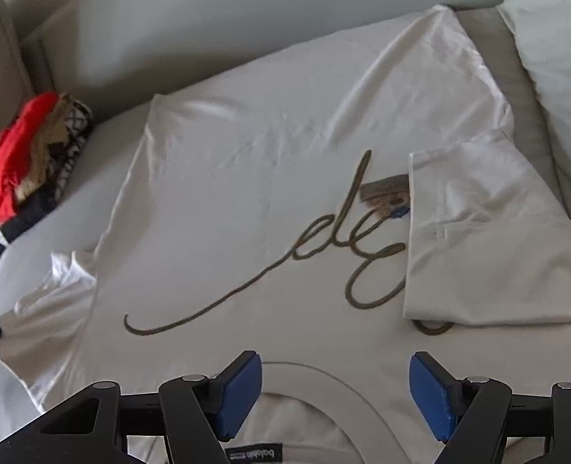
Is the distance from the camera to pixel <71, 407> greater than the distance to pixel <274, 248>?
(1) Yes
(2) No
(2) No
Quick one: pixel <438, 149> or pixel <299, 433>, which is farther out from the camera?
(1) pixel <438, 149>
(2) pixel <299, 433>
(1) pixel <438, 149>
At what distance from the camera does pixel <164, 201> appear?
(1) 117.7 cm
(2) 83.4 cm
(3) 59.1 cm
(4) 41.9 cm
(4) 41.9 cm
Along the viewing direction, how far away is pixel <133, 136>?
(1) 57.7 cm
(2) 27.1 cm
(1) 57.7 cm
how far away is pixel <438, 149> from pixel <299, 433>
(1) 23.1 cm
(2) 11.4 cm
(3) 8.0 cm
(4) 16.2 cm
(1) 23.1 cm
How far is pixel <320, 280> from where the picture was taken?
(1) 26.9 cm
(2) 44.9 cm
(1) 26.9 cm
